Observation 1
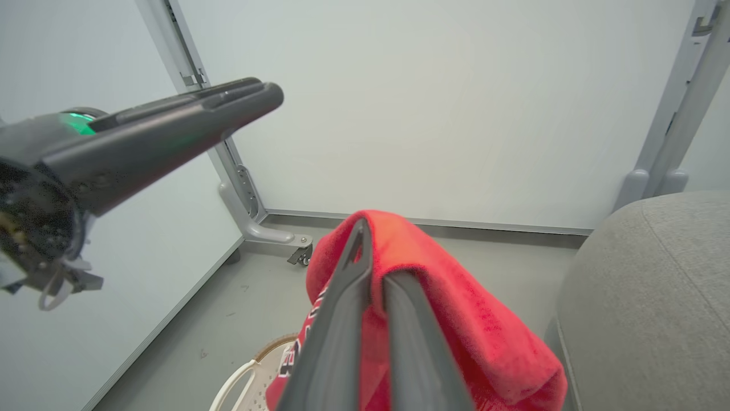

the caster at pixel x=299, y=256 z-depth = 0.745 metres
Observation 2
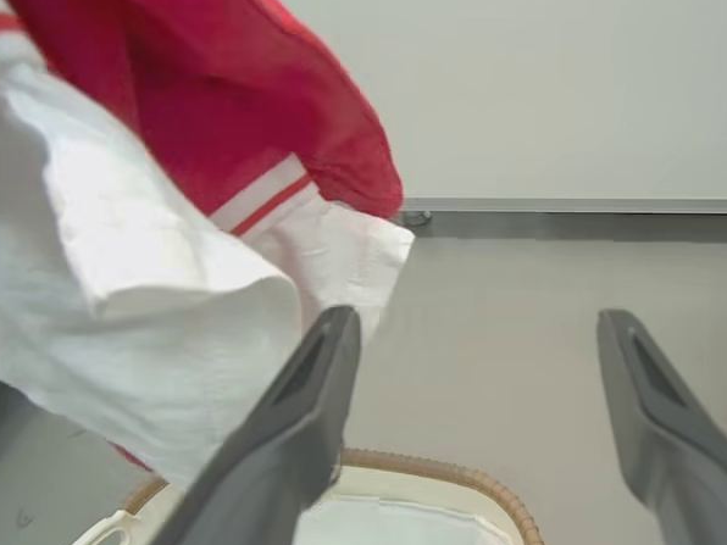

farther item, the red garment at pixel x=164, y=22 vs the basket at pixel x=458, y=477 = The basket
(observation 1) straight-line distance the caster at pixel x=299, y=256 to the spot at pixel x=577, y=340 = 0.597 metres
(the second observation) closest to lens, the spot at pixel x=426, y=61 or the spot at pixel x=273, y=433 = The spot at pixel x=273, y=433
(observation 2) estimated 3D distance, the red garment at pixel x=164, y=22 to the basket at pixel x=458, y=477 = 0.330 metres
